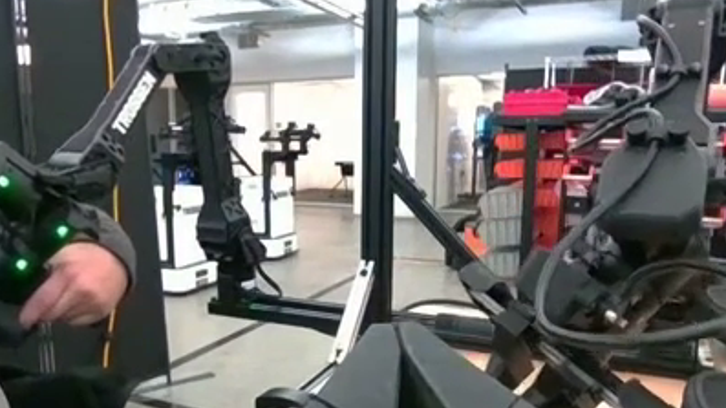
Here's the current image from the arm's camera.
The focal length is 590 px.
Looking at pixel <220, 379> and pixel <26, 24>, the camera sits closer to pixel <26, 24>.
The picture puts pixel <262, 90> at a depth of 5.5 meters.
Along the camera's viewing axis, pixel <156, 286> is 2.7 meters out.
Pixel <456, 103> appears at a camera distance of 5.3 meters.
